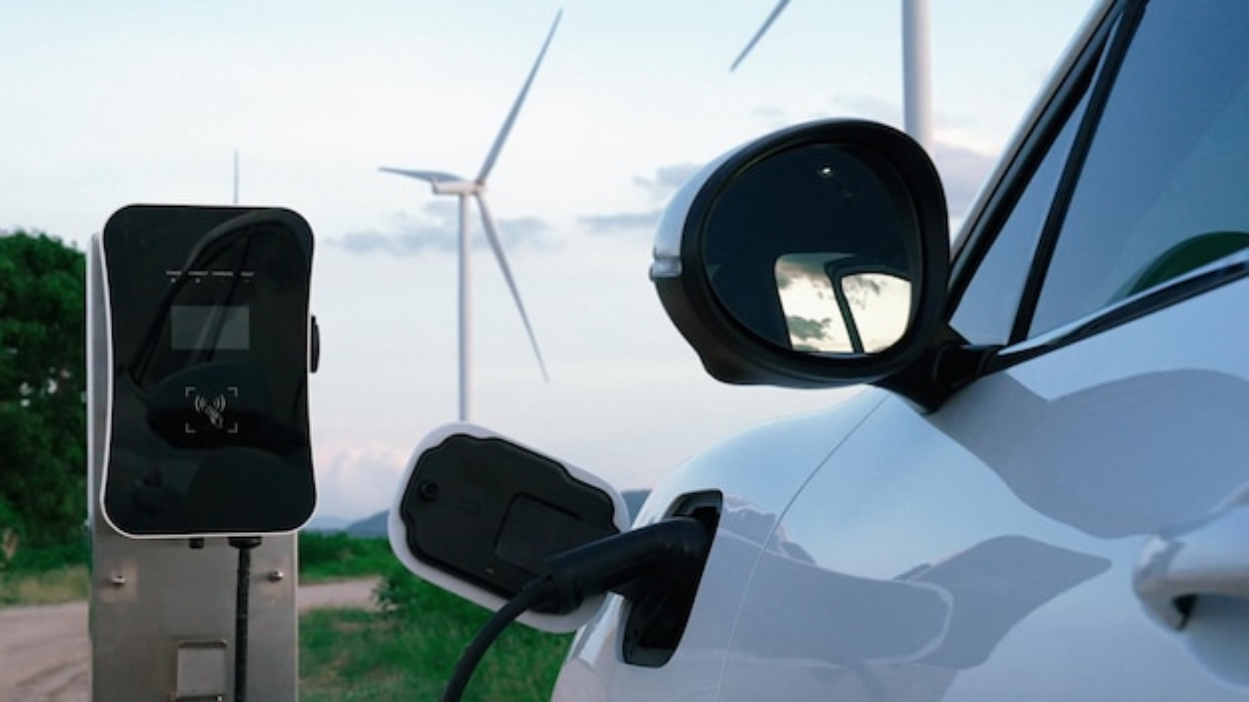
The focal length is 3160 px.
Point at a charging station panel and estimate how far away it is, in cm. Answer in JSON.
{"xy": [208, 369], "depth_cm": 402.5}
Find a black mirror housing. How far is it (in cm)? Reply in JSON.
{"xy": [807, 256], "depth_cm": 220.7}
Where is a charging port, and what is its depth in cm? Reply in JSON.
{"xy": [667, 595], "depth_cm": 250.2}
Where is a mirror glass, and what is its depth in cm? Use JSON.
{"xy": [817, 252], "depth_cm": 220.9}
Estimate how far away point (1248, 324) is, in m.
1.910
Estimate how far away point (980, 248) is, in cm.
238.1
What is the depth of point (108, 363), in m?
4.011
